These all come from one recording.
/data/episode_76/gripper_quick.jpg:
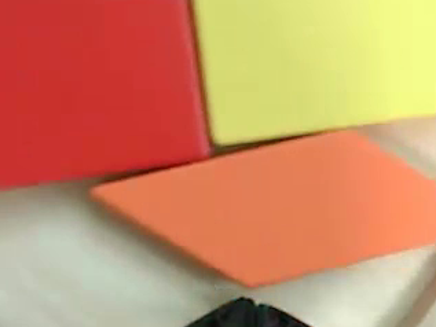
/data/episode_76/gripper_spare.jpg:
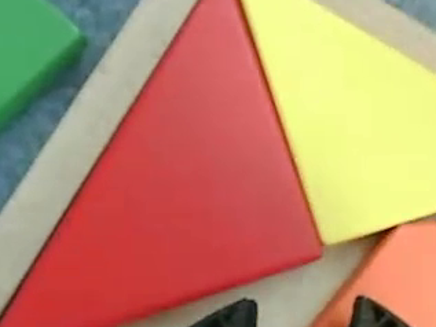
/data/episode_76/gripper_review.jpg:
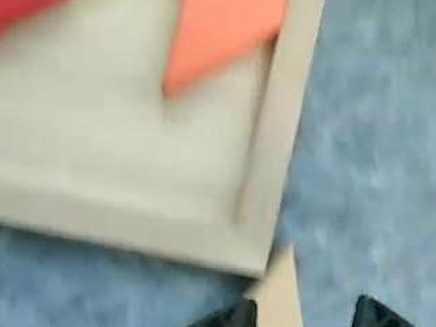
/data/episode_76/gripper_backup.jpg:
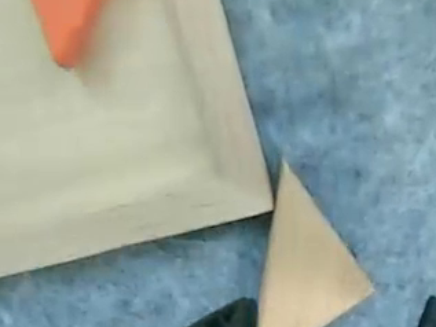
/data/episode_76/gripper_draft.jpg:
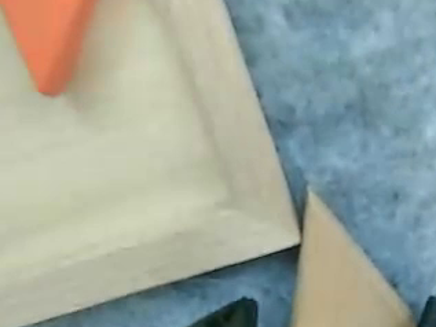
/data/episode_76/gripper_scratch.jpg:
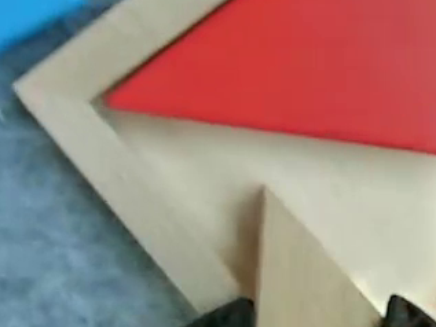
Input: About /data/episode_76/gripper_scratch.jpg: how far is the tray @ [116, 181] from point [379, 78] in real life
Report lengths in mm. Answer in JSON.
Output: {"value_mm": 53}
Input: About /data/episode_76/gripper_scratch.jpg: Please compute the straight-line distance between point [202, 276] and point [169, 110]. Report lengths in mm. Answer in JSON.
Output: {"value_mm": 34}
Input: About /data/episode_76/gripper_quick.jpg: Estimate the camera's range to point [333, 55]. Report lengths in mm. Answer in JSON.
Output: {"value_mm": 112}
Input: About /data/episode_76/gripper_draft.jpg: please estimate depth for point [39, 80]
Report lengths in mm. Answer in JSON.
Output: {"value_mm": 117}
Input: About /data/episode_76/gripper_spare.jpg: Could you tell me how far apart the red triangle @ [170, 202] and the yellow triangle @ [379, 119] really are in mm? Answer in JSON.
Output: {"value_mm": 51}
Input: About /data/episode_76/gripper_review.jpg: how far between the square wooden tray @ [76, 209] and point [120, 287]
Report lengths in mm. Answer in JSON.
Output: {"value_mm": 23}
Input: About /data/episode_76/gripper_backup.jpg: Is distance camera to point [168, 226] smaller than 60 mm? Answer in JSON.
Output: {"value": false}
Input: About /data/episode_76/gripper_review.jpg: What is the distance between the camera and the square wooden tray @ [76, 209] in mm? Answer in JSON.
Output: {"value_mm": 158}
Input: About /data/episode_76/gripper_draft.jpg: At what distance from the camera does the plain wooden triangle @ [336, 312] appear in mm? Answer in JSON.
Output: {"value_mm": 118}
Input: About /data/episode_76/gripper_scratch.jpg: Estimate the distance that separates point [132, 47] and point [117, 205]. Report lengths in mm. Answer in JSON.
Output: {"value_mm": 29}
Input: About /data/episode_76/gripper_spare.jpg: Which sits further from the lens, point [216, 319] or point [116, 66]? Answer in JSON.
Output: {"value": "point [116, 66]"}
